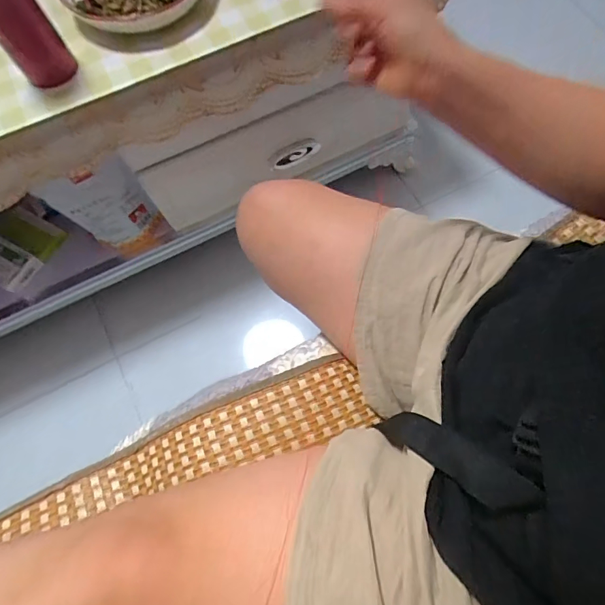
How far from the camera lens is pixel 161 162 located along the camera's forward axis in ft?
2.513

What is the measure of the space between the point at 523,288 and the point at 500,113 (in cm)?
15.4

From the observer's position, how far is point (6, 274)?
0.887m

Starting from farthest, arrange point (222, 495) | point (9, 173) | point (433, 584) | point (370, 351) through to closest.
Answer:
point (9, 173) → point (370, 351) → point (222, 495) → point (433, 584)

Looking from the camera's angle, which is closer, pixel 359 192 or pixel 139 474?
pixel 139 474

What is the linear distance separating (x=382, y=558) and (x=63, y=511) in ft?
1.229

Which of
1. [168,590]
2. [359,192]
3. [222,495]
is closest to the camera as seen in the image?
[168,590]

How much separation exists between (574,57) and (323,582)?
141.9cm

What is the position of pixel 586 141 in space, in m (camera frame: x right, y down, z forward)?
(0.244, -0.138, 0.351)

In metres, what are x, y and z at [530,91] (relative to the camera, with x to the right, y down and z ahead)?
(0.193, -0.177, 0.349)

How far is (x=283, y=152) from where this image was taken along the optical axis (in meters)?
0.872

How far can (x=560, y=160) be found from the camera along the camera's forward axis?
0.364 m

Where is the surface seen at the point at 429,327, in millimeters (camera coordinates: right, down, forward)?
(129, 25, 422)

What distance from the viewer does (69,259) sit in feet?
3.011

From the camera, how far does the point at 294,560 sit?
0.337m

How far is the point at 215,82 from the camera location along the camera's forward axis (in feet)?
2.133

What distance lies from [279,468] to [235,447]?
8.5 cm

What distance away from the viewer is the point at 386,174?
110.1cm

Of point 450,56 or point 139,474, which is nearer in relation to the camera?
point 450,56

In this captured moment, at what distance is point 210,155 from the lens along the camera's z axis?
79.8 cm

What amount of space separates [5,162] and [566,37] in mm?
1268

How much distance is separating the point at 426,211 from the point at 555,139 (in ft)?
2.507

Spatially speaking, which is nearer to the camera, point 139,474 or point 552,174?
point 552,174
